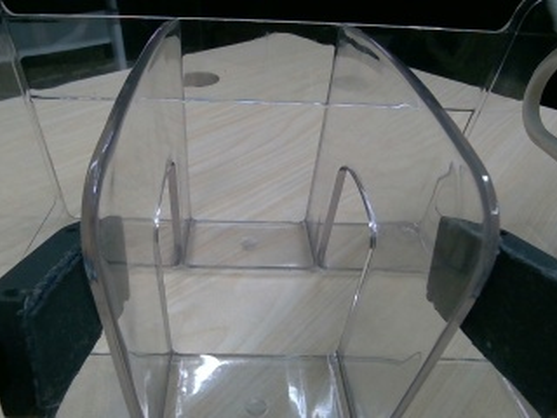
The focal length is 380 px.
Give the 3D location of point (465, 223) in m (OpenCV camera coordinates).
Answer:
(0.038, 0.003, 0.080)

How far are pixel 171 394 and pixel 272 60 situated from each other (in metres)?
0.158

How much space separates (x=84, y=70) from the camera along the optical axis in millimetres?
173

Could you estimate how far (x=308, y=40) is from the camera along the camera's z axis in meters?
0.177

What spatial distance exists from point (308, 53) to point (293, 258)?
11.3 cm

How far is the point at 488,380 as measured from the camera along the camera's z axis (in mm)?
184

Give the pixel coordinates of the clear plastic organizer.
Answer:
(293, 227)

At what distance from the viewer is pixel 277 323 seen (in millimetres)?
191

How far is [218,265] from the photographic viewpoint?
21.5 centimetres

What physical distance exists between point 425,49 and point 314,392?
0.162 meters

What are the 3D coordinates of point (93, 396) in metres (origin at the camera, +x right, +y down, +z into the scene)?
(-0.081, 0.082, 0.157)

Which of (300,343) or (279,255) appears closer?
(300,343)

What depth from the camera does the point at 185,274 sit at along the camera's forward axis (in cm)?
20.9

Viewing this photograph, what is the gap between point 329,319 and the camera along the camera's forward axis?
0.202 m

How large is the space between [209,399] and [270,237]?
0.340 ft

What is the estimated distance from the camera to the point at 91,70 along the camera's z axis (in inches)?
6.83

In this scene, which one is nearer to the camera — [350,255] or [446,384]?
[446,384]
